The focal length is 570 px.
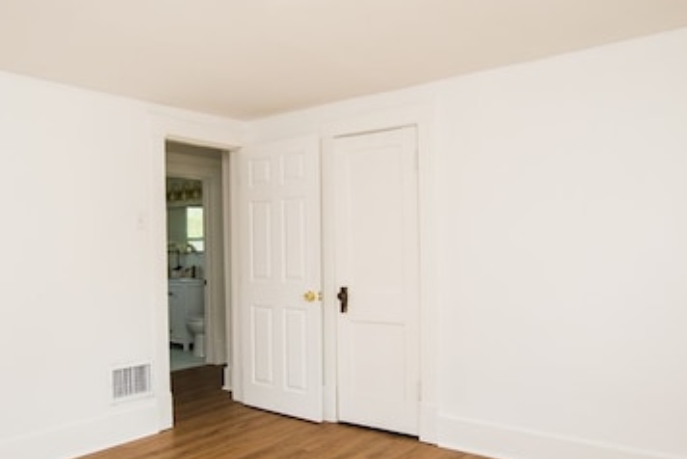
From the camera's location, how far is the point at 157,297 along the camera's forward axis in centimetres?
415

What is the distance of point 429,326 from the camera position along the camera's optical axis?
4041mm

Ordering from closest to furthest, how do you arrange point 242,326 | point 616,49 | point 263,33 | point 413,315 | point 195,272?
point 263,33 → point 616,49 → point 413,315 → point 242,326 → point 195,272

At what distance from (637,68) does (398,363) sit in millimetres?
2326

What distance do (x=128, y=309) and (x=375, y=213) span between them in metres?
1.95

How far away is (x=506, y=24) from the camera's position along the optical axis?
310 centimetres

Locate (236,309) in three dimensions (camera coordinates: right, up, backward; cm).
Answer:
(-97, -72, -500)

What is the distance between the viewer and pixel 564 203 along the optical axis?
3638 millimetres

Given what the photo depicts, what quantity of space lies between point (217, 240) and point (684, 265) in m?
4.38

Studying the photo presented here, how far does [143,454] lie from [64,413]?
0.59 metres

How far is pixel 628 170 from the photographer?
3469 mm

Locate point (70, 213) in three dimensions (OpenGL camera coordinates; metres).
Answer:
(-1.84, 0.11, -3.65)

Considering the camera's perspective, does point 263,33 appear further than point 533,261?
No

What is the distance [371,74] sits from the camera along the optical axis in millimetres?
3830

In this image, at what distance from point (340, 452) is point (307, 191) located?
1951 mm

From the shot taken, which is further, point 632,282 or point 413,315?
point 413,315

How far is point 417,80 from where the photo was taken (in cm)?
403

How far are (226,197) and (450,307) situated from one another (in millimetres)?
2406

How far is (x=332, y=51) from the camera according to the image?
333cm

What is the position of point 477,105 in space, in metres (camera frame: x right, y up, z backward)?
(0.84, 0.80, -3.93)

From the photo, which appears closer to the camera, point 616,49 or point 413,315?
point 616,49

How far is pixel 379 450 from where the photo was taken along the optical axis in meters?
3.83

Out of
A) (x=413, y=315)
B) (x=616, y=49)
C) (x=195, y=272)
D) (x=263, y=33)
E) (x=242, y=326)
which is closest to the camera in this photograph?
(x=263, y=33)
